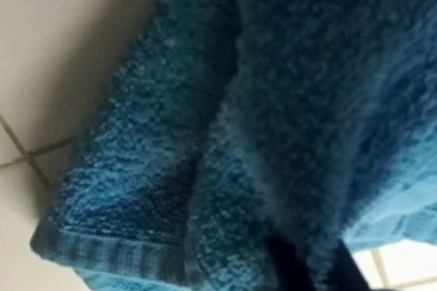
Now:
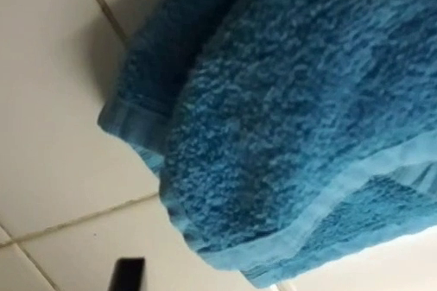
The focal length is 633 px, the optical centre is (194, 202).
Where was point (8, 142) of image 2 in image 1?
out of view
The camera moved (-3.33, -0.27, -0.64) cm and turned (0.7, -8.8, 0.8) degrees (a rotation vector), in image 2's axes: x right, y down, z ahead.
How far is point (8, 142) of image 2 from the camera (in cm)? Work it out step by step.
In image 1: out of view, so can't triangulate
Depth by eye ≈ 27.4 cm
